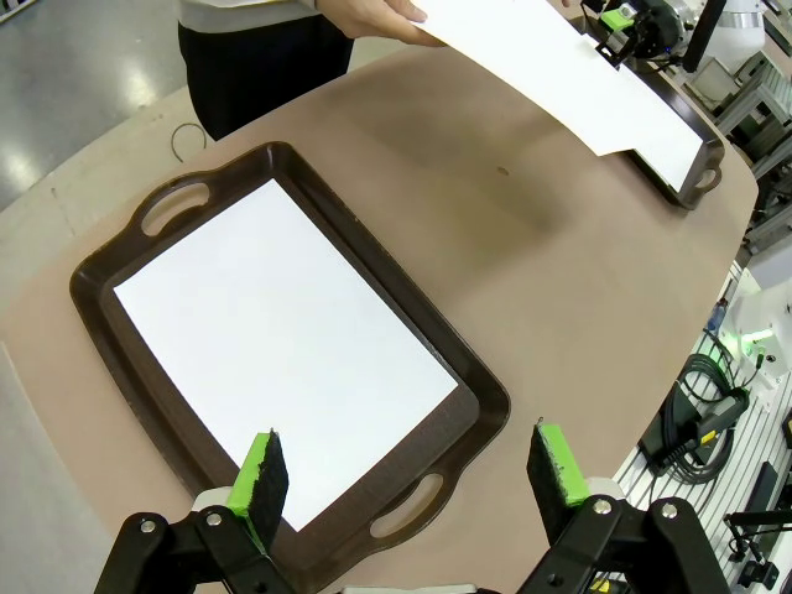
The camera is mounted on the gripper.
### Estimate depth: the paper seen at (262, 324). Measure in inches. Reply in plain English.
Roughly 16.5 in.

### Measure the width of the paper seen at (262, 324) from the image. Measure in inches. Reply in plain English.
8.2 in or so.

